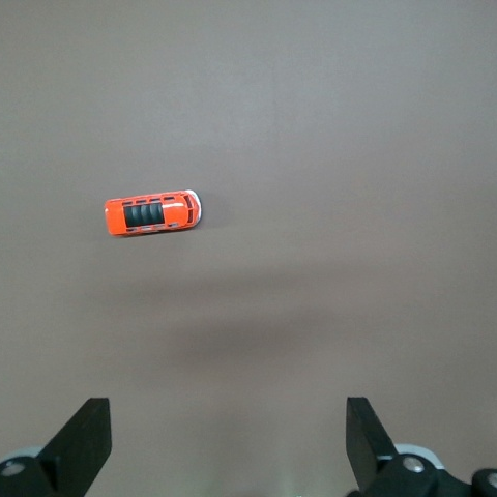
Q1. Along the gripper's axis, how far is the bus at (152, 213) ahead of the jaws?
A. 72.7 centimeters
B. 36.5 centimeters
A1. B.

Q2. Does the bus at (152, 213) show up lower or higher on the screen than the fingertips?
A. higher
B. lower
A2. A.

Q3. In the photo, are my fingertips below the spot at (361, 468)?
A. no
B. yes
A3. A.

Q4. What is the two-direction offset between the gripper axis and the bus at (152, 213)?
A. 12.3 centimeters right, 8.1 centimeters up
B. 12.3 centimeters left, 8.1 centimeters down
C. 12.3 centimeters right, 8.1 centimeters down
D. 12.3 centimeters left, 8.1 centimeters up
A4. D.

